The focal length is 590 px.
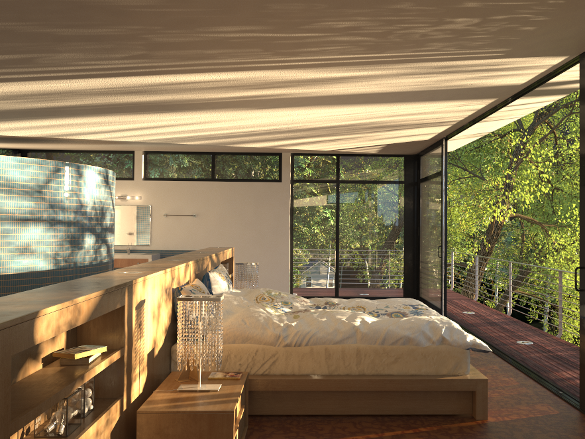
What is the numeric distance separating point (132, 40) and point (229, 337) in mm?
2115

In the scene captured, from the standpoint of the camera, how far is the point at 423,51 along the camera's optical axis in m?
3.35

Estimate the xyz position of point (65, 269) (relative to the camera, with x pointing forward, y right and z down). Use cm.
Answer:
(456, -172, 38)

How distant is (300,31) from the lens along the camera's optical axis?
2.72 meters

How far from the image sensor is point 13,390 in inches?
88.0

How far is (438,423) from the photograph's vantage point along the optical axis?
3.74 metres

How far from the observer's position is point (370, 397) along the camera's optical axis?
12.8 feet

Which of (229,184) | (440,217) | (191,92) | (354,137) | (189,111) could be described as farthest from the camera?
(229,184)

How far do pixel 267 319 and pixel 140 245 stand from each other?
6253 mm

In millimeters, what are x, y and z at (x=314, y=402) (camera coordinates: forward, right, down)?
(3903, 145, 1213)

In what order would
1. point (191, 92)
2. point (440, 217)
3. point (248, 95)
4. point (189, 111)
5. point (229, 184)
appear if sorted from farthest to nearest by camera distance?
point (229, 184) > point (440, 217) > point (189, 111) > point (248, 95) > point (191, 92)

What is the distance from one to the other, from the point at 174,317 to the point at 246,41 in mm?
2092

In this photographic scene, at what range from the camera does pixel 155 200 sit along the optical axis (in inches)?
389

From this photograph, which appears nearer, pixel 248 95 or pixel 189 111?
pixel 248 95

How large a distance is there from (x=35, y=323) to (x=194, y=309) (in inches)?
53.4

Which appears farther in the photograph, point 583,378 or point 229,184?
point 229,184

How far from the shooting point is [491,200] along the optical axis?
10946 millimetres

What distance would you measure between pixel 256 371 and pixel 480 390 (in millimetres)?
1483

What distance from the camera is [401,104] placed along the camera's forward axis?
4974 mm

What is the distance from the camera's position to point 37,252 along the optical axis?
4.35m

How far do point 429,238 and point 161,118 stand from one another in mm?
5632

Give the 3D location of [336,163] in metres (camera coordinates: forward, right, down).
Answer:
(9.94, 0.76, -0.95)
